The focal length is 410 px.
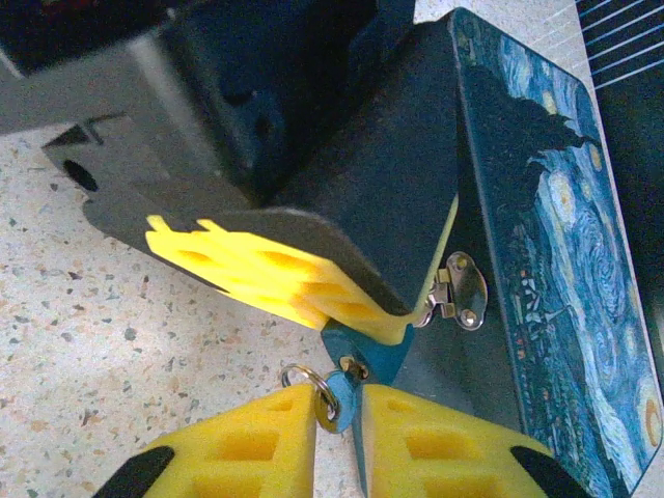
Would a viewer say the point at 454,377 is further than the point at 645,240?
No

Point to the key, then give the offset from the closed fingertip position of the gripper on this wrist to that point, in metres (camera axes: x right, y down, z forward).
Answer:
(337, 396), offset (0.000, -0.001, 0.001)

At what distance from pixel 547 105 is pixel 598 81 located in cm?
42.6

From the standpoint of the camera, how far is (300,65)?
0.051 meters

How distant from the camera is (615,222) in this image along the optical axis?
0.194 metres

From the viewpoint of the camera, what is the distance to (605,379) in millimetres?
154

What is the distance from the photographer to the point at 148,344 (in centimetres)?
12.4

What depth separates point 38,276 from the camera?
10.9 centimetres

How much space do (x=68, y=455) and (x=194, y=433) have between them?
6.5 centimetres

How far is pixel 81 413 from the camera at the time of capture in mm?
110

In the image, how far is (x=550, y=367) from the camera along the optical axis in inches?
4.97

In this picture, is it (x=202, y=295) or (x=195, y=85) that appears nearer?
(x=195, y=85)

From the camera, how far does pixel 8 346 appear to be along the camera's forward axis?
10.3 centimetres

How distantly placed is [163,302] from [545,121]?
15.5 centimetres

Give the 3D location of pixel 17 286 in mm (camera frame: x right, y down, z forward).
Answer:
(-83, 9, 106)

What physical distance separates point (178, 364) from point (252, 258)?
8.2 centimetres

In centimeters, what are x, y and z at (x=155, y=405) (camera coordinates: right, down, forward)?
(-5.4, 4.6, 12.2)
